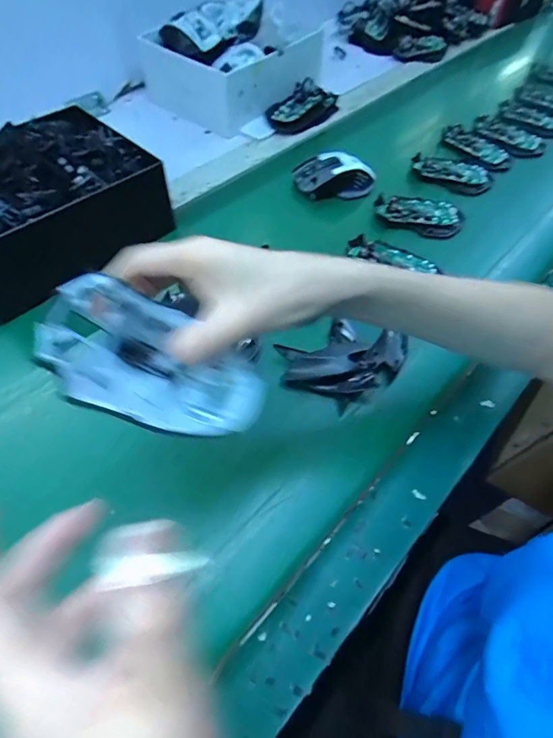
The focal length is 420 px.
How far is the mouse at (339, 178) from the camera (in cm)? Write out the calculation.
Edge pixels: (292, 176), (375, 175)
Physical span ≈ 11.3 cm
Span in the image = √((375 − 292)² + (176 − 175)²) = 83 px
Depth = focal length × physical span ÷ span in the image = 420 × 11.3 ÷ 83 = 57.2 cm
